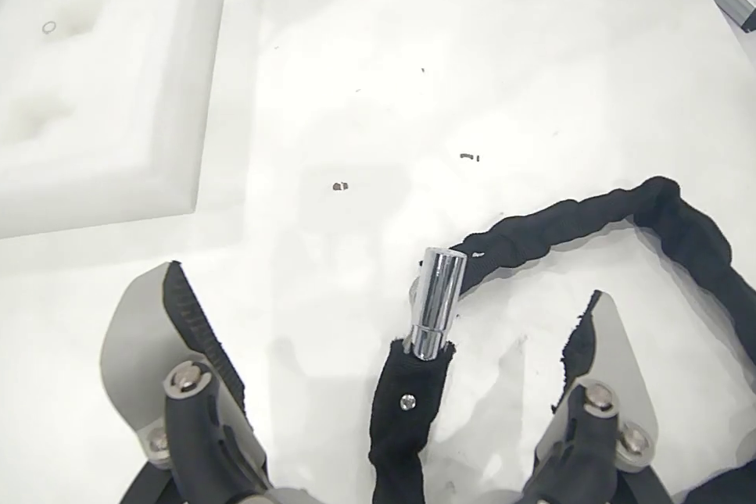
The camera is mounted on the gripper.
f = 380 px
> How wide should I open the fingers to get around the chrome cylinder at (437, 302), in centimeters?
1.9 centimeters
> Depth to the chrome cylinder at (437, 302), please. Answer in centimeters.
15.6 centimeters
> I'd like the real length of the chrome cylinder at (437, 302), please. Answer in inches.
1.9 inches
